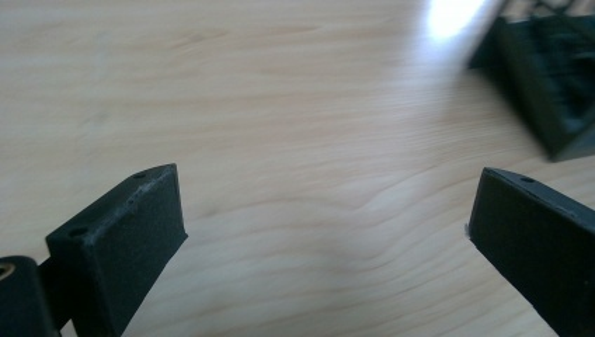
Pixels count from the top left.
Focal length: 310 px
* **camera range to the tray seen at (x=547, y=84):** 180 mm
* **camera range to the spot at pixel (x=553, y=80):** 181 mm
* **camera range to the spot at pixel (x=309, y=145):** 170 mm
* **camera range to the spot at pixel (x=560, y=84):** 179 mm
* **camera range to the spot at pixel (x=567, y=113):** 172 mm
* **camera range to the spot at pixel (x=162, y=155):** 155 mm
